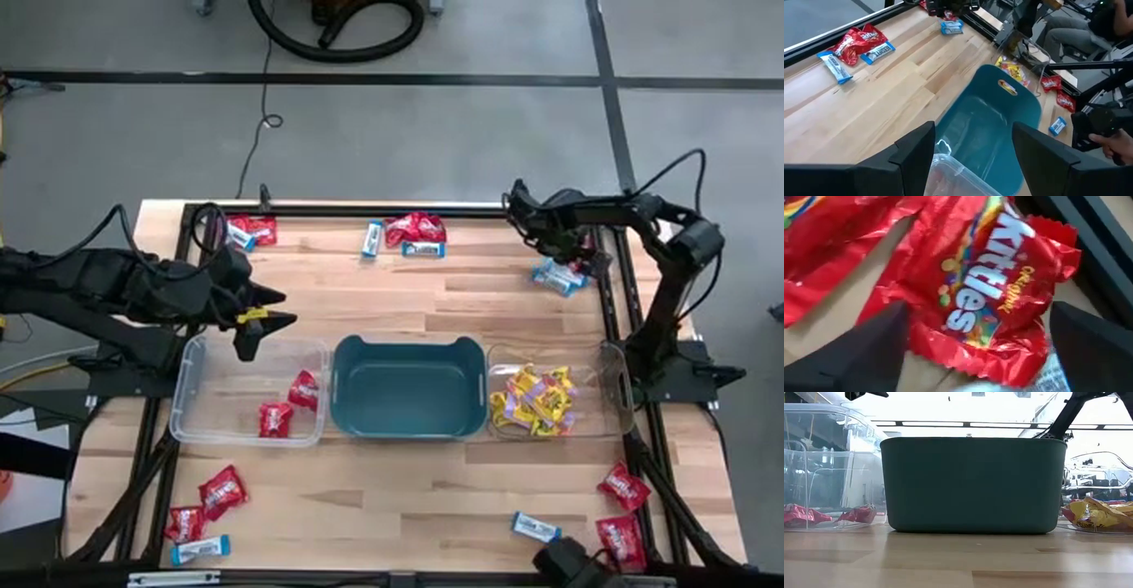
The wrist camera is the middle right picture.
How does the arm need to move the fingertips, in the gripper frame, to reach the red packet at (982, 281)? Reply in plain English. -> 0.1 centimetres to the left, 1.2 centimetres up and 0.1 centimetres forward in the gripper frame.
